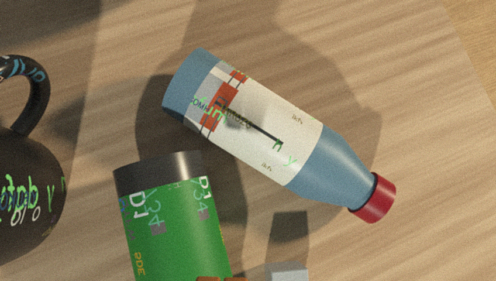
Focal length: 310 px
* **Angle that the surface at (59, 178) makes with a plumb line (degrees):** 3
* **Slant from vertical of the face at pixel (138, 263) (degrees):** 43
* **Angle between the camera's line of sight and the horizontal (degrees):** 79
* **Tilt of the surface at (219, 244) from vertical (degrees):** 27
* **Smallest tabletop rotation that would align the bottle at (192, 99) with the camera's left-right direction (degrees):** 31
